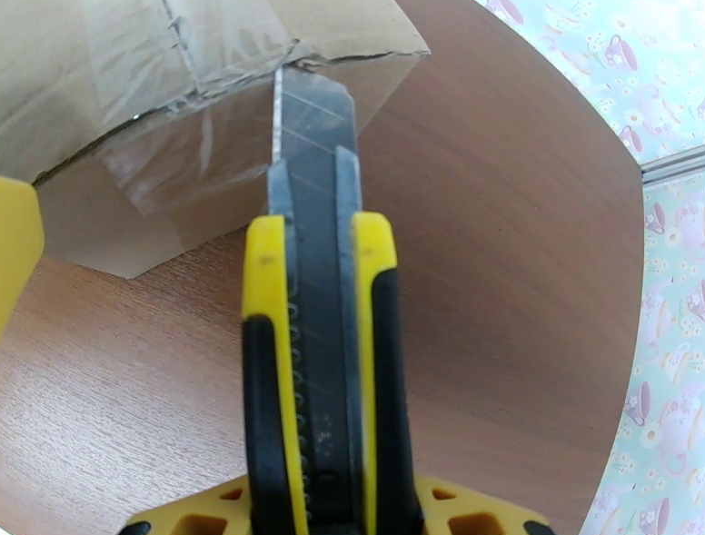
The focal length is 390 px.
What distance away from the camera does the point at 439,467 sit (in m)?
0.26

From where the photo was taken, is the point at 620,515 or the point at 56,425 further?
the point at 620,515

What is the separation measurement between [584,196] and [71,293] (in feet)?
1.66

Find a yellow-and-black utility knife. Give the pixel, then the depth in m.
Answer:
(317, 370), 0.067 m

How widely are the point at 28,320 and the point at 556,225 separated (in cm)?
46.2

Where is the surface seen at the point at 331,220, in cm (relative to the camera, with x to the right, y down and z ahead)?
(-0.4, -0.9, 7.1)

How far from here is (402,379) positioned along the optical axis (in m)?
0.07

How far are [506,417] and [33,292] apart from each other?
0.38 m

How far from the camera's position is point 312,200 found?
71 mm

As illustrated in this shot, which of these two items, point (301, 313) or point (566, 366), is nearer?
point (301, 313)

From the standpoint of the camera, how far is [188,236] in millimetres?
186

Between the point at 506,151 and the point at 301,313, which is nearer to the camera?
the point at 301,313

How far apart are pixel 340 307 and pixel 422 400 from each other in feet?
0.73

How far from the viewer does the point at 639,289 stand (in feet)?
1.40

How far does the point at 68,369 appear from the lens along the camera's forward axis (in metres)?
0.18

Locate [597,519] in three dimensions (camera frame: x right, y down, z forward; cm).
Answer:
(36.7, 35.7, 36.6)

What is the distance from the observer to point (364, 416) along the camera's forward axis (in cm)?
6.4

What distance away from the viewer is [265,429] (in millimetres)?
59
